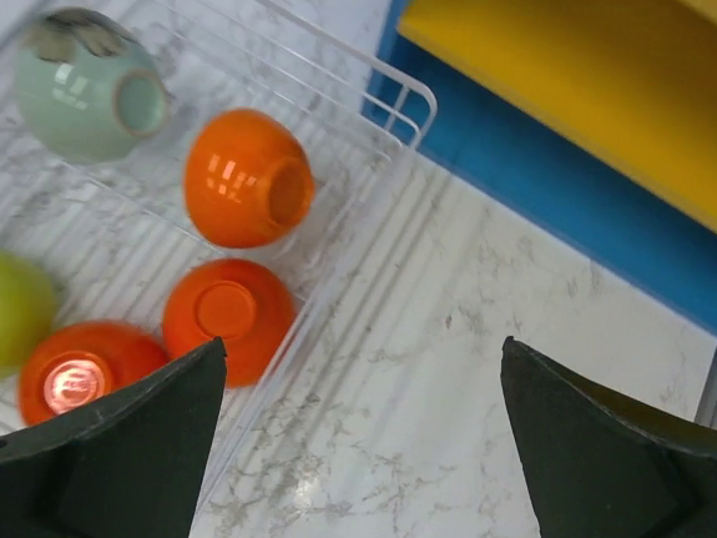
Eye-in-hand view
From the tips of the fingers, how far forward along the approach axis is the orange bowl near (230, 298), in inches? Leave out the unit.
6.0
Forward distance along the gripper's axis, fingertips to the dish rack near (109, 229), in inches? Leave out the unit.
9.9
What lateral offset separates the orange bowl near (230, 298) from the gripper's fingertips, in inches? Leave out the unit. Use signs: + is right.
-4.0
Left or right: where is the dish rack near (109, 229) relative to the jaws?
left
